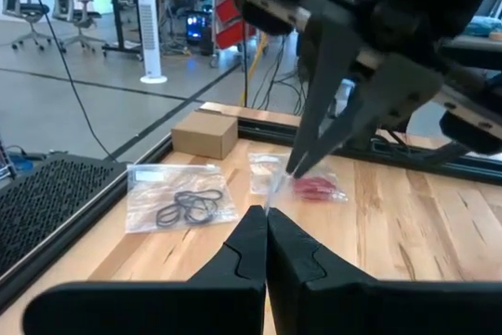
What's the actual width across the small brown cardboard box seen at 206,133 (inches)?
5.2 inches
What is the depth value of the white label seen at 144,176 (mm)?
512 millimeters
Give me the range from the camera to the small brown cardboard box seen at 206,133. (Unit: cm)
58.2 centimeters
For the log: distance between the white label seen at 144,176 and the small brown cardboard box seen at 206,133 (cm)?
14.6 centimeters
